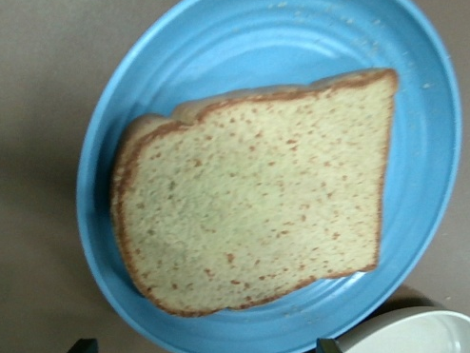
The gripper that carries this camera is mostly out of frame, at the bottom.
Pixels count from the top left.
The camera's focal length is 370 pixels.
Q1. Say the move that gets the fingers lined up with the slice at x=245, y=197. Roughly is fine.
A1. right: 2 centimeters, up: 7 centimeters

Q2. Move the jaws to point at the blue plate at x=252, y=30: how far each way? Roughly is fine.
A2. right: 2 centimeters, up: 14 centimeters

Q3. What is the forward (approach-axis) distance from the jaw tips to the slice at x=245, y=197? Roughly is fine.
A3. 1 centimeter

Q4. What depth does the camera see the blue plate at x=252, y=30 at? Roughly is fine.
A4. 16 centimeters

